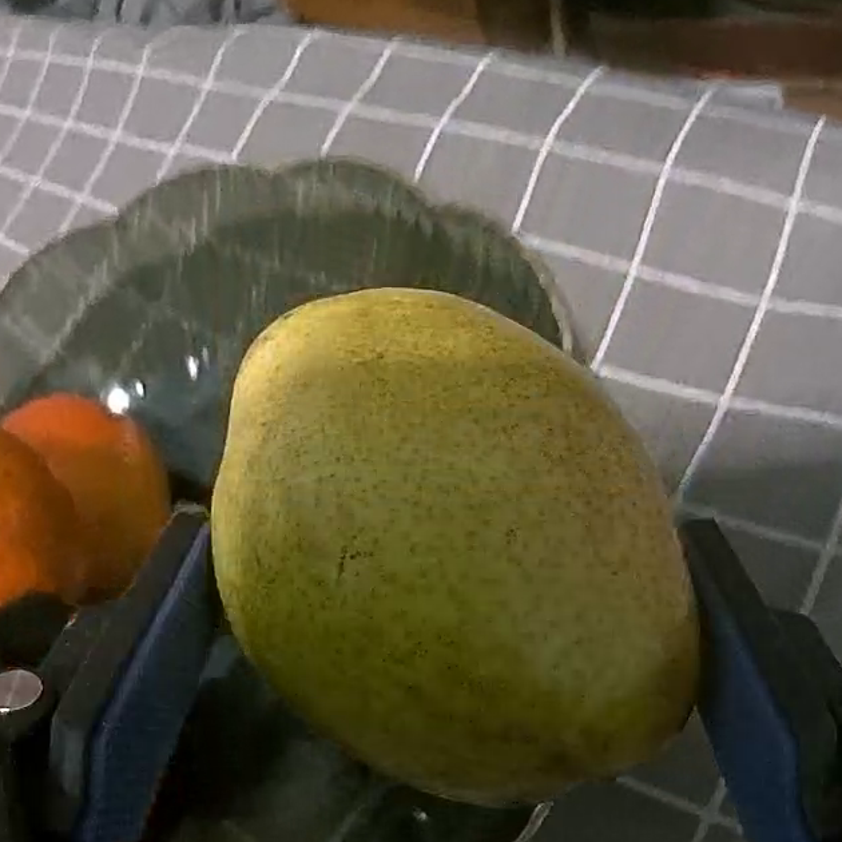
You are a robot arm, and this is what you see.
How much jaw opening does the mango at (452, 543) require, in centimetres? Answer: About 5.3 centimetres
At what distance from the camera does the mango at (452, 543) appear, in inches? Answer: About 3.2 inches
